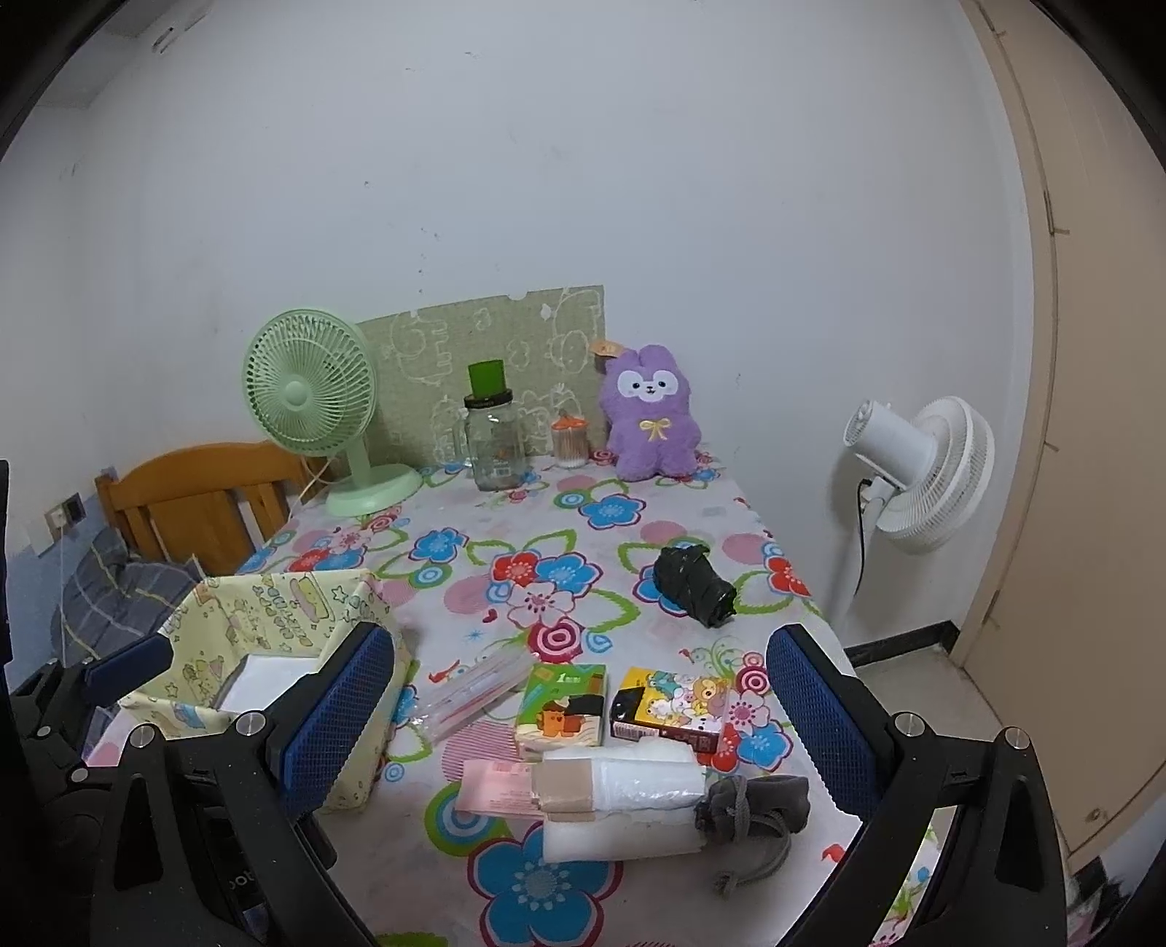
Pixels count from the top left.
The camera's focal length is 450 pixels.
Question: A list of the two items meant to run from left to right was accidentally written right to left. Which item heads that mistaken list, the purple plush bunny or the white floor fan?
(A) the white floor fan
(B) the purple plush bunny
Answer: A

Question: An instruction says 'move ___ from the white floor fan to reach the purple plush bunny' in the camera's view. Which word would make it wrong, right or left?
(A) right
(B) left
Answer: A

